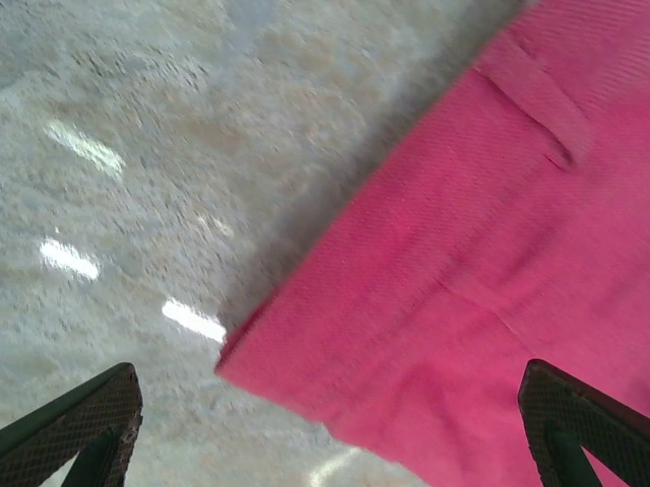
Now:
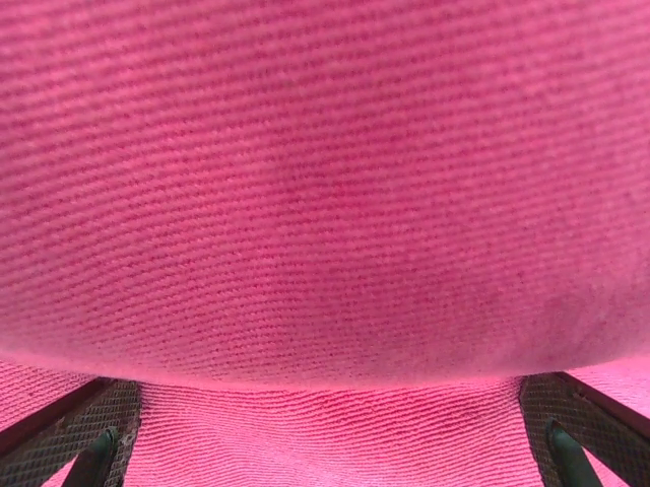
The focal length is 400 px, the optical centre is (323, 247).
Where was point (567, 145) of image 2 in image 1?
out of view
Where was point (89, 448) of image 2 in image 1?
on the gripper
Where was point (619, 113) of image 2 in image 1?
out of view
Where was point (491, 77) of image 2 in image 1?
out of view
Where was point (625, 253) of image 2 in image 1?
out of view
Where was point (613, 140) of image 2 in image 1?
out of view
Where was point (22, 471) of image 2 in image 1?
on the gripper
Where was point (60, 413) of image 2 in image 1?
on the gripper
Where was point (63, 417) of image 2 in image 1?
on the gripper
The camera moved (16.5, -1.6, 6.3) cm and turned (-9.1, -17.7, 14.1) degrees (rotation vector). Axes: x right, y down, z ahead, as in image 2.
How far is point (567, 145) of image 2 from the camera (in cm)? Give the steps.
In image 1: out of view, so can't triangulate
Estimated depth ≈ 5.8 cm
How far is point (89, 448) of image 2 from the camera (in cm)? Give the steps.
In image 1: it moves with the camera, so can't triangulate
Estimated depth ≈ 8.2 cm
